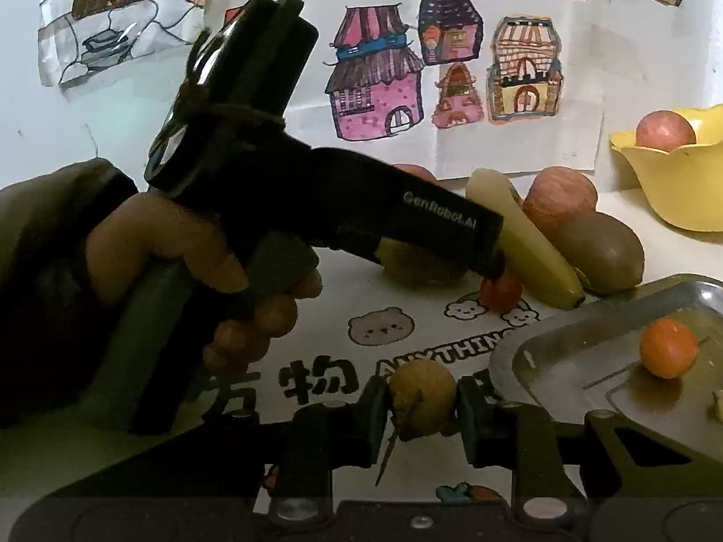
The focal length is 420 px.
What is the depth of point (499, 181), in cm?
30.0
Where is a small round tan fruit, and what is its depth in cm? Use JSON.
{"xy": [421, 397], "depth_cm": 11.8}
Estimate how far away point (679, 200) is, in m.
0.315
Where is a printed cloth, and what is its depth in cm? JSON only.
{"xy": [361, 343], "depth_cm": 23.3}
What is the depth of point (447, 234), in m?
0.167
